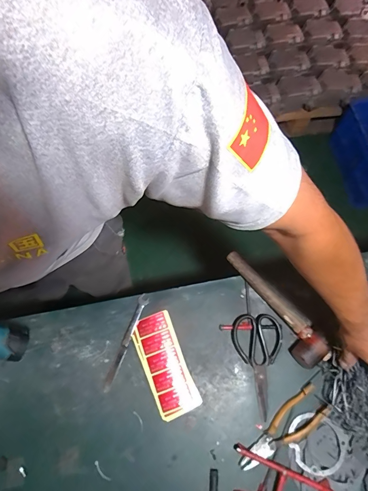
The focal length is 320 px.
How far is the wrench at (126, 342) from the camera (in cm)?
66.4
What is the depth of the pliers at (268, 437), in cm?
59.5
